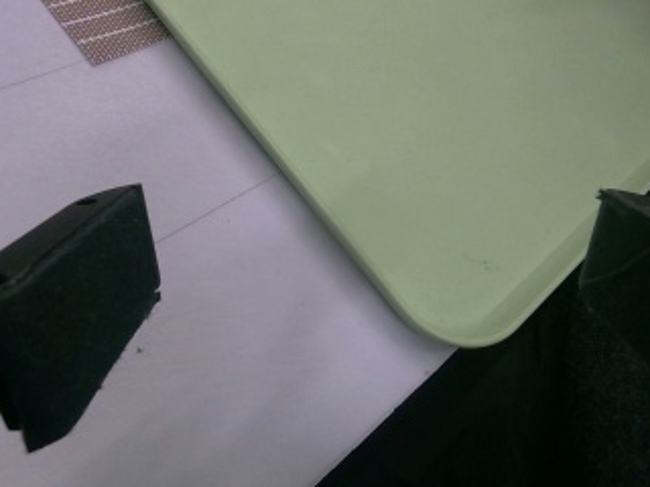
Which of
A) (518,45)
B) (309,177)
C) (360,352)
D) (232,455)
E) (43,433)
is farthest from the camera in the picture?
(518,45)

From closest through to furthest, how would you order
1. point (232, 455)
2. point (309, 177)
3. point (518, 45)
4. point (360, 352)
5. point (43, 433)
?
point (43, 433)
point (232, 455)
point (360, 352)
point (309, 177)
point (518, 45)

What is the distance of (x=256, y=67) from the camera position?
0.212 metres

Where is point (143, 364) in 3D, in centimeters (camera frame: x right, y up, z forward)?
(-6.2, -4.1, 15.2)

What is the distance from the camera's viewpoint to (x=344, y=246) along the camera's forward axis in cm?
18.3

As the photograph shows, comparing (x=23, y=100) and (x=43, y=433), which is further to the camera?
(x=23, y=100)

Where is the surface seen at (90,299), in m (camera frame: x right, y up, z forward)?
(-0.037, -0.009, 0.071)

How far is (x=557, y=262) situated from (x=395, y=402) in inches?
4.01

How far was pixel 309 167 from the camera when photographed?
0.196m

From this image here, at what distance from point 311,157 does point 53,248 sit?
5.63 inches

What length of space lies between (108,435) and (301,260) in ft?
0.294

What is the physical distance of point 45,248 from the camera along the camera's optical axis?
0.065 m

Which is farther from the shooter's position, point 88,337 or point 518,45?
point 518,45

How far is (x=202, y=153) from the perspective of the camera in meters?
0.191

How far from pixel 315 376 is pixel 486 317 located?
0.251 feet

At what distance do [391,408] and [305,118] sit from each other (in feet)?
0.433

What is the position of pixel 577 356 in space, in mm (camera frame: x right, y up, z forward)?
(140, -63, 239)

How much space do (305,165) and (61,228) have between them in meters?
0.134

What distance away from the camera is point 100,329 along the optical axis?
0.073 meters

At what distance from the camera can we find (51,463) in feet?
0.442

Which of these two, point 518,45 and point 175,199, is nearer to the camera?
point 175,199

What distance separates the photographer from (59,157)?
0.175m

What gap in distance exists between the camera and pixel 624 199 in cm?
7.7
